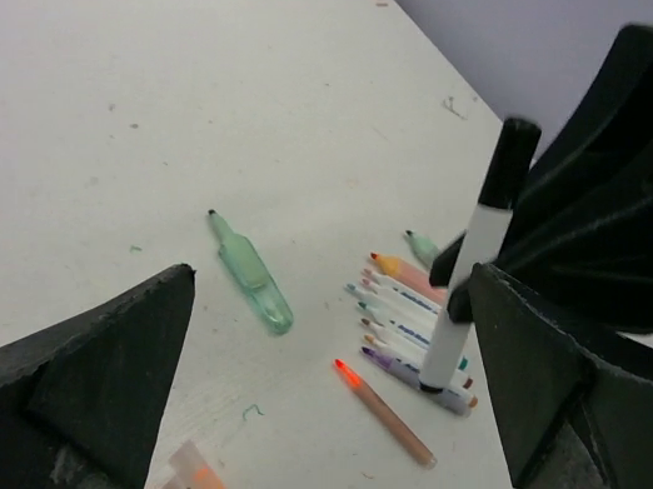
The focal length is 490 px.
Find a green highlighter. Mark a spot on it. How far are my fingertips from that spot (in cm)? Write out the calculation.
Where the fingertips would meet: pixel (338, 273), depth ≈ 14.8 cm
Green highlighter: pixel (239, 257), depth ≈ 38.7 cm
Forward = object depth - fingertip depth = 38.7 - 14.8 = 23.9 cm
Right of the fingertips ≈ -9.2 cm
Down from the fingertips ≈ 2.7 cm
Total distance = √(forward² + right² + down²) = √(23.9² + (-9.2)² + 2.7²) = 25.8 cm
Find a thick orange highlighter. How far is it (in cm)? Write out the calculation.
Pixel: (362, 389)
Opposite edges: (334, 360), (432, 466)
Apparent span = √((432 - 334)² + (466 - 360)²) = 144 px
Real span ≈ 10.7 cm
Distance = focal length · real span / apparent span = 490 · 10.7 / 144 = 36.4 cm
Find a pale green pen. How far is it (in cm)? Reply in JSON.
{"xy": [420, 248], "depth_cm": 49.4}
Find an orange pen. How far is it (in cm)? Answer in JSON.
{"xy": [392, 267], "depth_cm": 45.8}
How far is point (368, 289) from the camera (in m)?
0.441
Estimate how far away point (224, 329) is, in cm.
35.8
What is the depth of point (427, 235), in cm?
52.3
